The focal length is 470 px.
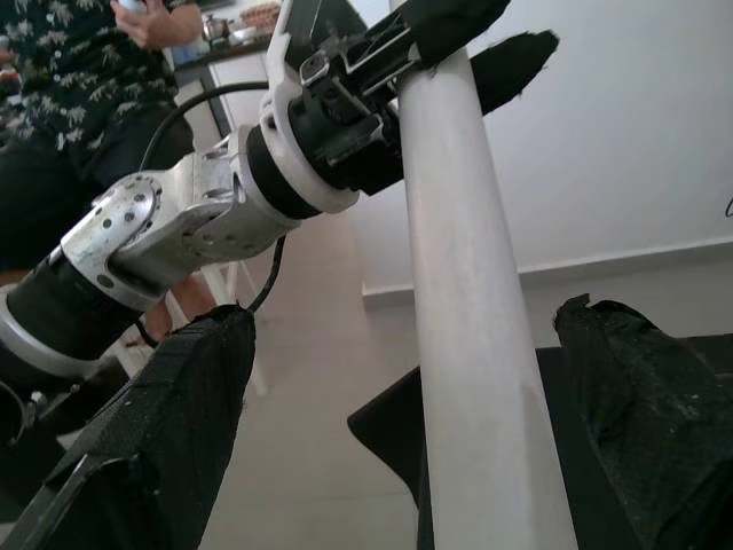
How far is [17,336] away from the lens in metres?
0.226

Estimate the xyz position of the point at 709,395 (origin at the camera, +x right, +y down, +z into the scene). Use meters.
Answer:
(0.048, 0.018, 0.065)

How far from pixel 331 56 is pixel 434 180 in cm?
5.5

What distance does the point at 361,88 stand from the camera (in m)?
0.166

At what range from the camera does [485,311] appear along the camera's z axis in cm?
13.4

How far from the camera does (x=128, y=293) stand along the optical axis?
0.763ft

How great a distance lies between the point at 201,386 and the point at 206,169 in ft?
0.510

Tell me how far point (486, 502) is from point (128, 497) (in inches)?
3.08

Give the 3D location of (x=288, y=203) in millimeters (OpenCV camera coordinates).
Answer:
(-35, -28, 204)

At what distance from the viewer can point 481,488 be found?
10.8 centimetres

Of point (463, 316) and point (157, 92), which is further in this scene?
point (157, 92)

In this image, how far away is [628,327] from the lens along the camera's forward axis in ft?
0.276

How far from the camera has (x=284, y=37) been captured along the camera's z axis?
0.202m

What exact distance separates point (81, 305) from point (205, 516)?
7.61 inches

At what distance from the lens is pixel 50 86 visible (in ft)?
3.273

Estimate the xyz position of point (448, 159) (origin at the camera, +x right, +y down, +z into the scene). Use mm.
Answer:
(27, -35, 153)

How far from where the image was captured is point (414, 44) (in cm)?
15.7

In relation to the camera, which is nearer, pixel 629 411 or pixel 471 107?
pixel 629 411

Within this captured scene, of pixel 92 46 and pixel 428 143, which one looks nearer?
pixel 428 143

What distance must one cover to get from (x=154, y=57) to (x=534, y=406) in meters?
1.198

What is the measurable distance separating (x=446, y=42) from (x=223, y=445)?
14.1 cm

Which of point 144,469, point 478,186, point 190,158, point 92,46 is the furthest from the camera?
point 92,46

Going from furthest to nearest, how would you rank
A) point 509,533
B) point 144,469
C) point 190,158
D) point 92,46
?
point 92,46 > point 190,158 > point 509,533 > point 144,469
